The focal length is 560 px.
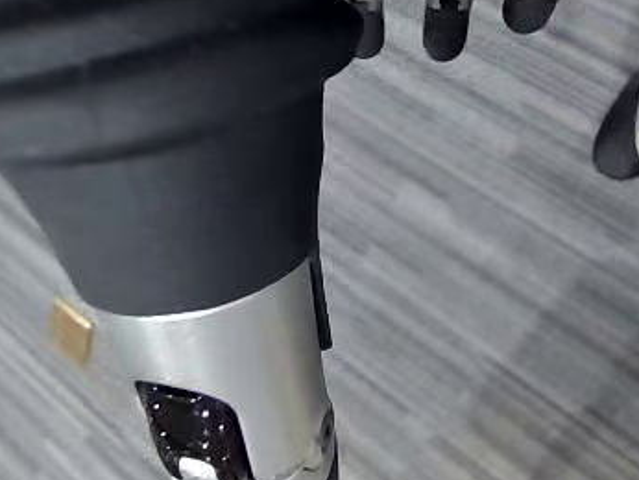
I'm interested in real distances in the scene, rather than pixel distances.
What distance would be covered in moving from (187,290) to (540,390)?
674 mm

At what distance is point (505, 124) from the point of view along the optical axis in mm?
589

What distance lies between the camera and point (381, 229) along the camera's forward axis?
2.309 ft

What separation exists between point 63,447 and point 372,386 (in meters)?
0.72

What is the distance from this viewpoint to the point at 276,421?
0.307 ft

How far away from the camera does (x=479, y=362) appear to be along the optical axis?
2.266ft

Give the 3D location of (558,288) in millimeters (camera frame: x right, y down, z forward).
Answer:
(268, 54, 616)

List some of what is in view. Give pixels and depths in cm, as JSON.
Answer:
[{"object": "grey carpet", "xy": [490, 276], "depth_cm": 65.1}]

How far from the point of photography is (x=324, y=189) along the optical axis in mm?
727

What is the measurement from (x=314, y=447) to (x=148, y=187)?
0.06 meters

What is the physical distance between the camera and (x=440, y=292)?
0.69 m

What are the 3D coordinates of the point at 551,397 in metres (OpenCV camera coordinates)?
(0.273, 0.184, 0.658)

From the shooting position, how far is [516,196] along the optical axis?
0.61m

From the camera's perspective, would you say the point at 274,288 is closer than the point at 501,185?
Yes

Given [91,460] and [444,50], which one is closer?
[444,50]

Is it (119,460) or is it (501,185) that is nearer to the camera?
(501,185)

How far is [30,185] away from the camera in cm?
6.5

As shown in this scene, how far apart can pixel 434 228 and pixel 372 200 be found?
87 mm
